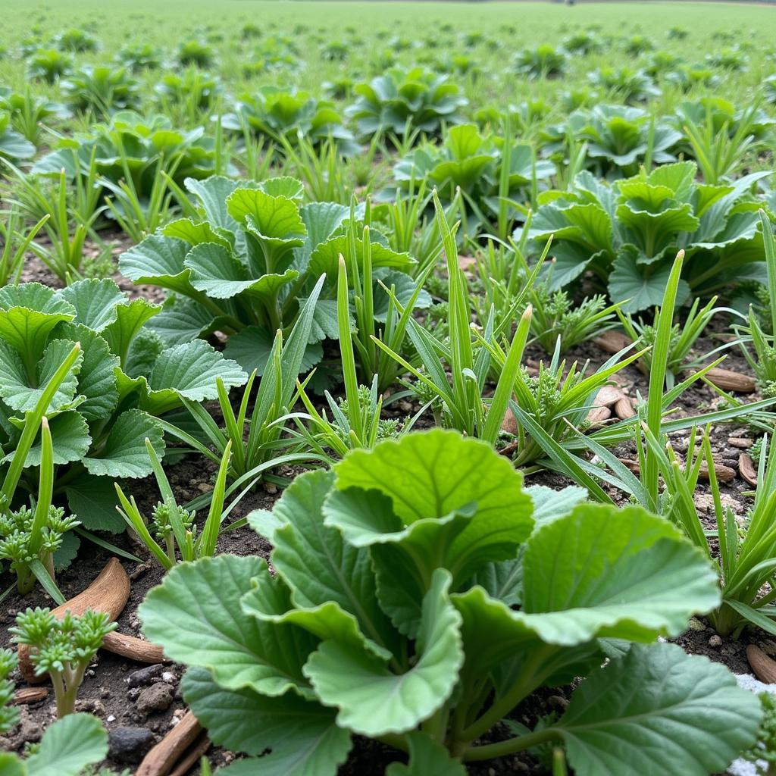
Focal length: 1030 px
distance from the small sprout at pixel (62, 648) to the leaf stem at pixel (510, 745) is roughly 233 mm
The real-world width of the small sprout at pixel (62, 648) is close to 54 mm.
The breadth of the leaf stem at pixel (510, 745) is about 8 mm.
